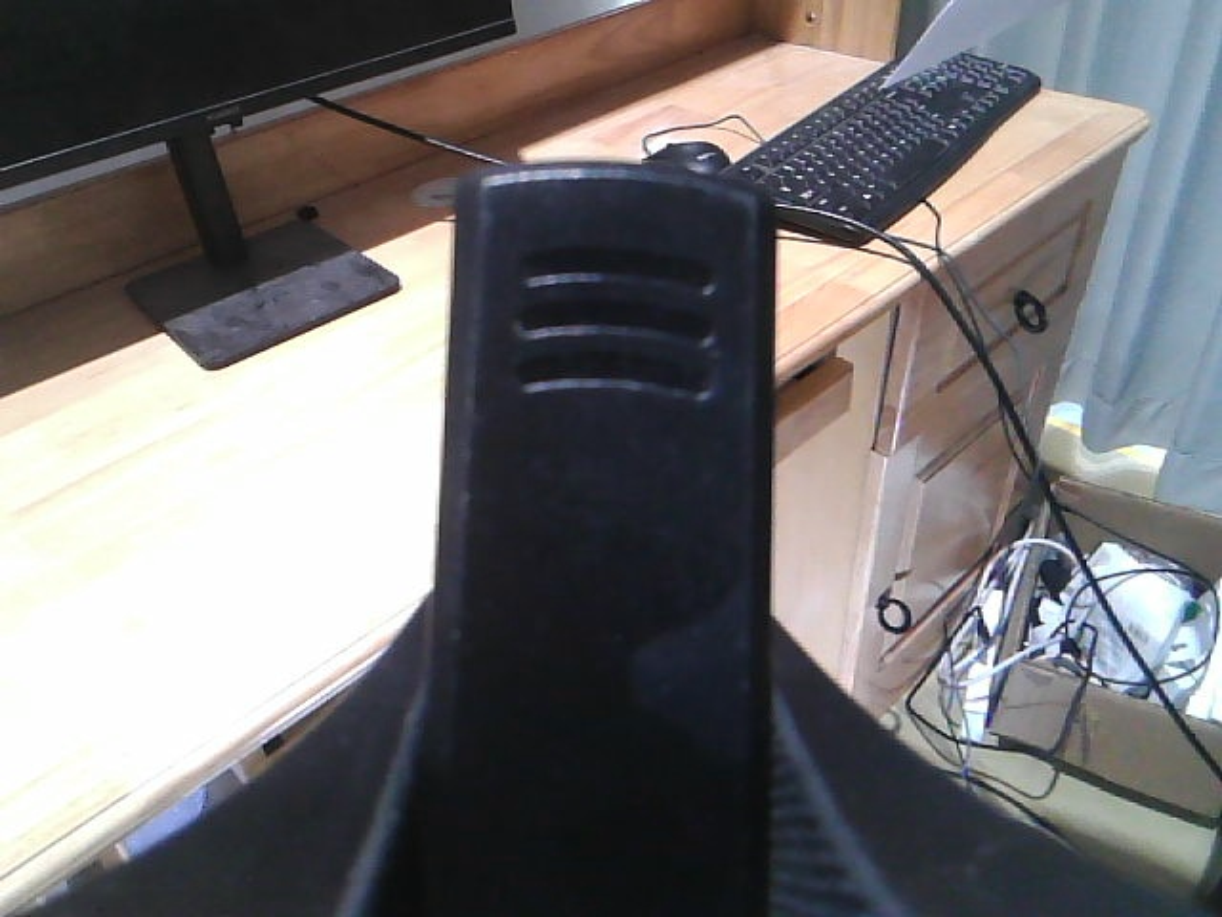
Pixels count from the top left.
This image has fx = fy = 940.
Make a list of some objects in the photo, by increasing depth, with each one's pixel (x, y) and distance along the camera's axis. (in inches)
black computer monitor: [83, 81]; 23.8 in
black computer keyboard: [869, 155]; 34.1 in
black computer mouse: [701, 157]; 34.4 in
cardboard box: [1131, 746]; 43.3 in
white plastic bag: [1150, 604]; 46.2 in
white cable: [1016, 553]; 52.1 in
light blue curtain: [1144, 360]; 59.9 in

